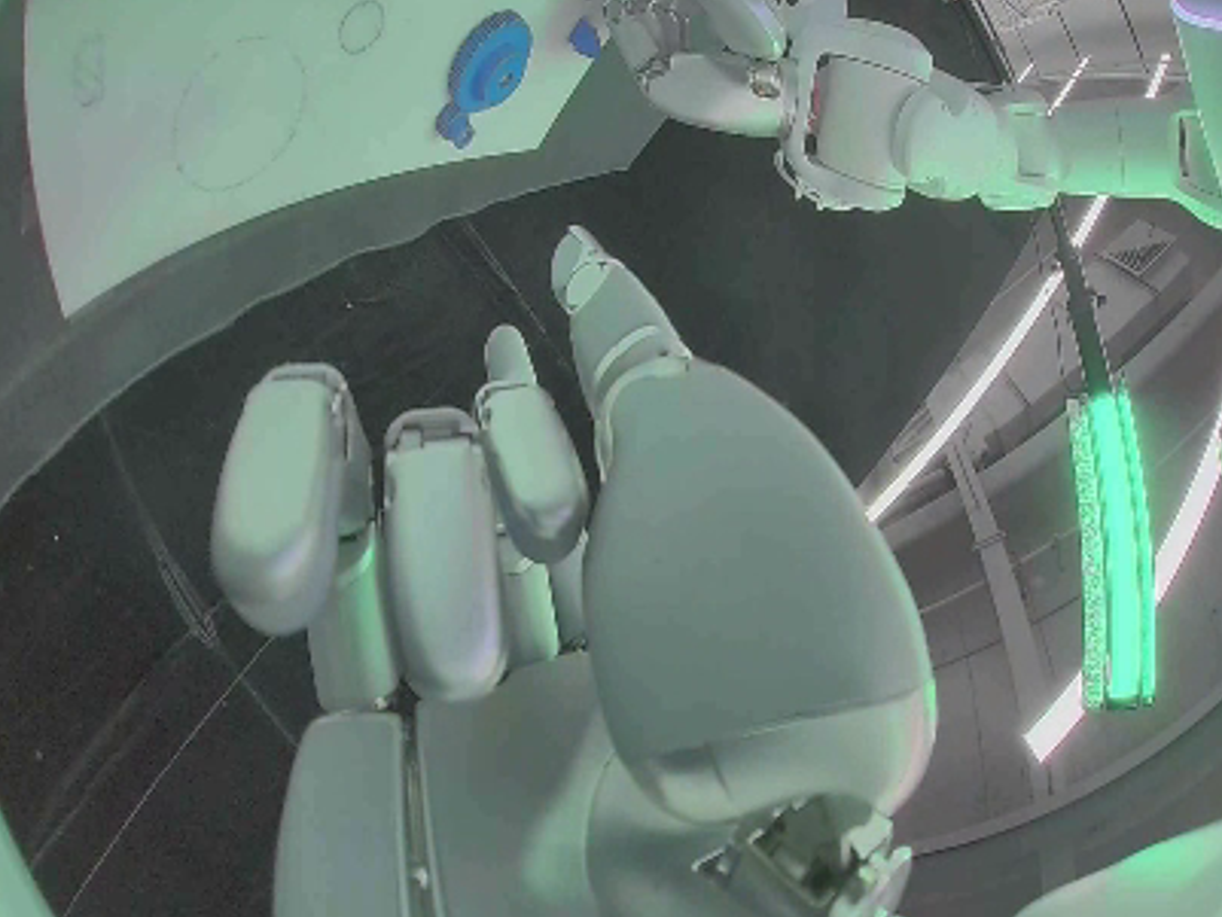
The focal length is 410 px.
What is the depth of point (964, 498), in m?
2.11
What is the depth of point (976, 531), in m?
1.99
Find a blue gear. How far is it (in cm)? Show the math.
Location: (492, 56)
Edge pixels: (461, 108), (520, 20)
Apparent size = sqrt((520 - 461)**2 + (108 - 20)**2) = 106 px
Real size ~ 5.9 cm
Depth = focal length * real size / apparent size = 410 * 5.9 / 106 = 22.8 cm
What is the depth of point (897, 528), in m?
2.66
